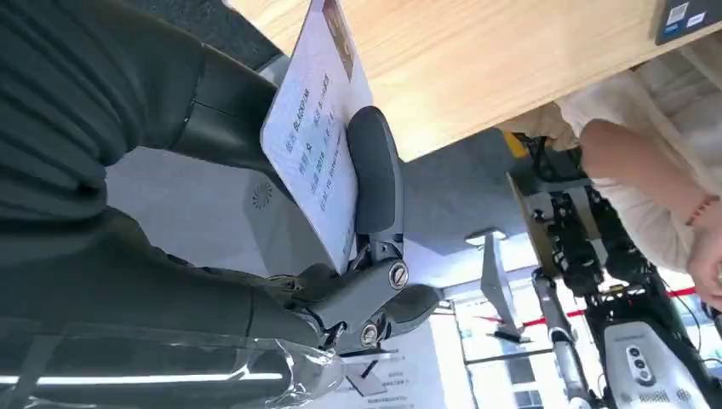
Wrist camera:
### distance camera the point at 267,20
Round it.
about 0.36m

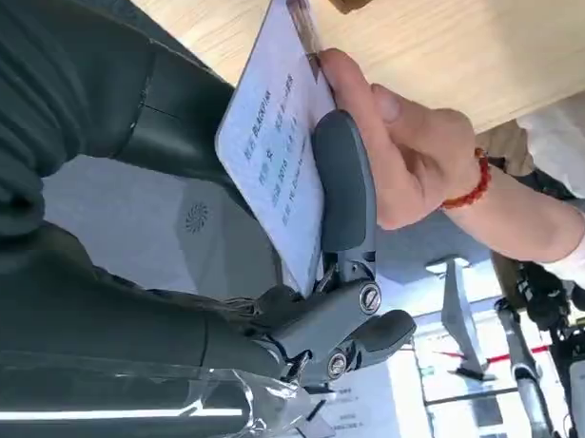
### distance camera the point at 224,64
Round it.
about 0.42m

